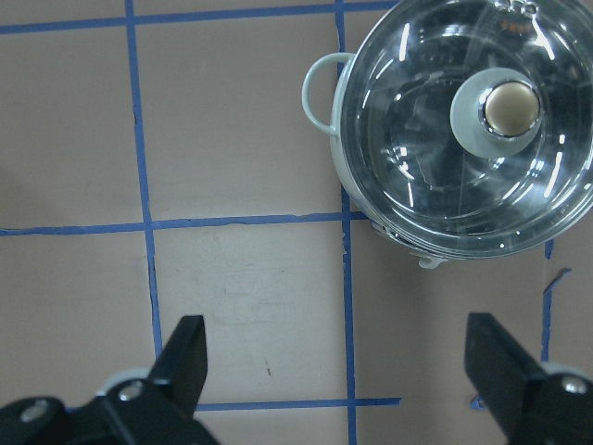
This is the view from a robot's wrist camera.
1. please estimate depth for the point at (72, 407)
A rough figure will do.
22 inches
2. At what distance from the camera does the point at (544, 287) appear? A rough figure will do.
20 inches
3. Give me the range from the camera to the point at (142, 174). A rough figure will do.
20 inches
